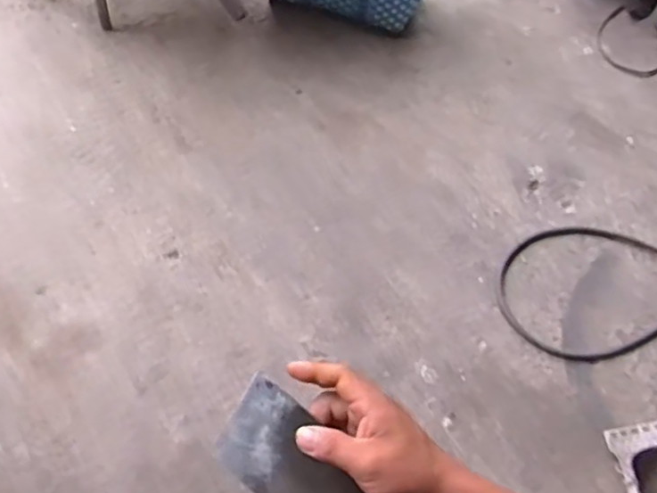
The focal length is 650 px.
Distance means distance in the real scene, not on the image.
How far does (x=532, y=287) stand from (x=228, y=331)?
0.82 metres

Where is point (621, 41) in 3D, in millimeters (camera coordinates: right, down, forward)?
(982, -687, 2315)

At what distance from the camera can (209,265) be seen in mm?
1653

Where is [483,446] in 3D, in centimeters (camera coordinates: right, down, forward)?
(35.6, 46.3, 150.9)

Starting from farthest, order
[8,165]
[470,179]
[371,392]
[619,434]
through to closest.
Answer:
[470,179], [8,165], [619,434], [371,392]

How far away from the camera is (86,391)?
1.44m

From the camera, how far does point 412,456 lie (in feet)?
1.53

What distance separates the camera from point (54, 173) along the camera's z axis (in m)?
1.71

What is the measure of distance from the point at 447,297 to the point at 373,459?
128.5 centimetres

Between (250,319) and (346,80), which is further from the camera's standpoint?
(346,80)

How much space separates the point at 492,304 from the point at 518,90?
0.80 metres

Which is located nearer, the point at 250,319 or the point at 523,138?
the point at 250,319

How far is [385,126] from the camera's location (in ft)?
6.35

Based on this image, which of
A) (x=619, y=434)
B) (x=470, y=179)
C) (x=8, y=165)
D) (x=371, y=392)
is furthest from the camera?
(x=470, y=179)

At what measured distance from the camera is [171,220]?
1.71 meters

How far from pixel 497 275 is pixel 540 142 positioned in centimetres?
53.3

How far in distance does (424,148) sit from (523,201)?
32.6cm

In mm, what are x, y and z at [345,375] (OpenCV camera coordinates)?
(12, 99, 494)

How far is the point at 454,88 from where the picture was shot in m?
2.11

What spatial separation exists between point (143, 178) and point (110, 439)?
721 mm

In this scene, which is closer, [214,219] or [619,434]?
[619,434]

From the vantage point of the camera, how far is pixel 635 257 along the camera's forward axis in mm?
1888

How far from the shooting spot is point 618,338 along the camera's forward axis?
173.4 cm
